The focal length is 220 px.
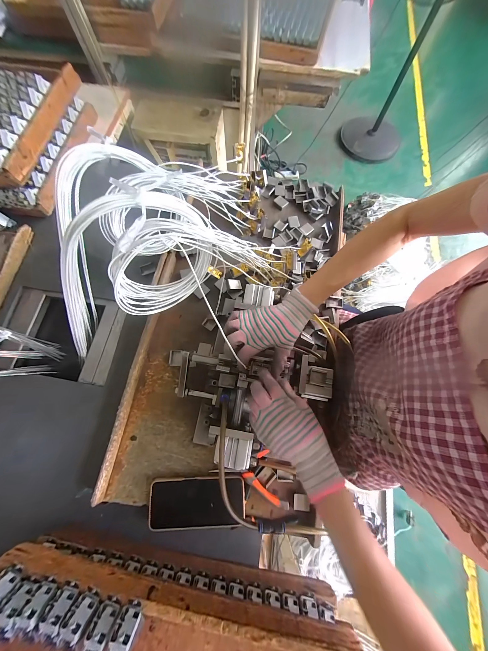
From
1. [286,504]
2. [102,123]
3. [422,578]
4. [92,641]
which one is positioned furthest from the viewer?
[422,578]

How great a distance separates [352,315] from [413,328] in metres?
0.296

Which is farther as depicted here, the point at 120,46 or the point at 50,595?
the point at 120,46

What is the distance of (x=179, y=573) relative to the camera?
351 millimetres

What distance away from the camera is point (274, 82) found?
0.749m

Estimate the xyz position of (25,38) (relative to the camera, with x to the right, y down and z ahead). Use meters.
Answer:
(-0.773, -1.013, 0.788)

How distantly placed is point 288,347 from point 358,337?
0.439 ft

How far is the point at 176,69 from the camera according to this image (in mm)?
811

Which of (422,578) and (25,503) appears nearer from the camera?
(25,503)

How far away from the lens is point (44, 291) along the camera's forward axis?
53.6 cm

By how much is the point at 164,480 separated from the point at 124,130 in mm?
1053

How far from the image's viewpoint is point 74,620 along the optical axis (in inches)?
10.24

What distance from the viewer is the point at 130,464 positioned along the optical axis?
410 millimetres

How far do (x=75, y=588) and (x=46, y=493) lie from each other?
0.220m

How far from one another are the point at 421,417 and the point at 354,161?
2048 mm

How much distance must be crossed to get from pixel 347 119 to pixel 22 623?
2.802 meters

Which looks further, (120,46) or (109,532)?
(120,46)

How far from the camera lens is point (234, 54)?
2.564 feet

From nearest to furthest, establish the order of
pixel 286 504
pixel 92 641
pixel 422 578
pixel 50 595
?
pixel 92 641
pixel 50 595
pixel 286 504
pixel 422 578

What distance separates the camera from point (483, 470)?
0.171m

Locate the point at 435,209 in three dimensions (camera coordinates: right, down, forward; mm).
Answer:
(271, -162, 312)

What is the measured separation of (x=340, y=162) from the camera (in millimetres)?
1614

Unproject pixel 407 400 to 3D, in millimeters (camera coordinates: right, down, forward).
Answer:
(179, 83, 239)
